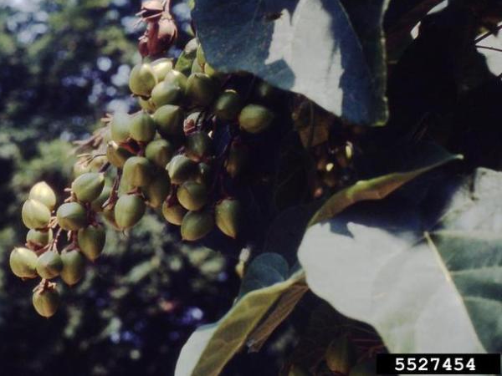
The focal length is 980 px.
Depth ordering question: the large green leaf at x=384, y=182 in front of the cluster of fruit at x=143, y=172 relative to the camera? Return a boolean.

True

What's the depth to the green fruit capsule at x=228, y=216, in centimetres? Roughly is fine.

93 centimetres

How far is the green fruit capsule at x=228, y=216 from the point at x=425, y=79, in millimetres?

225 millimetres

